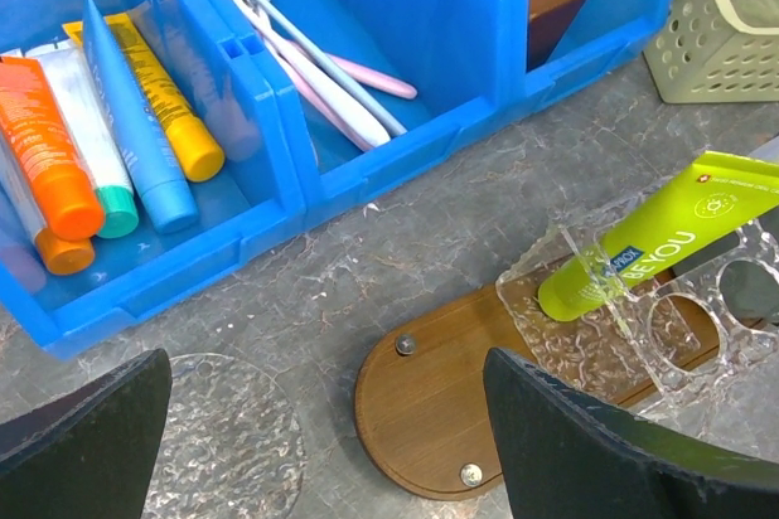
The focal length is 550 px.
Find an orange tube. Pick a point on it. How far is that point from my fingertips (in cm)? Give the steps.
Where the fingertips would meet: pixel (326, 363), depth ~ 14.9 cm
Orange tube: pixel (8, 78), depth ~ 32.1 cm
Forward = object depth - fingertip depth = 32.1 - 14.9 = 17.2 cm
Right of the fingertips ~ -19.1 cm
Down from the fingertips ~ -14.7 cm
Straight-line distance = sqrt(forward**2 + right**2 + down**2) = sqrt(17.2**2 + (-19.1)**2 + (-14.7)**2) = 29.6 cm
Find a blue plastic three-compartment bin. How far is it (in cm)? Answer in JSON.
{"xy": [441, 38], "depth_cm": 34.6}
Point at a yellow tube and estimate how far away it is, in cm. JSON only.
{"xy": [731, 187], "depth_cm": 20.0}
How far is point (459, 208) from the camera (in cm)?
37.8
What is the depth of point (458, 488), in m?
0.288
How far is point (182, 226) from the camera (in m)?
0.331
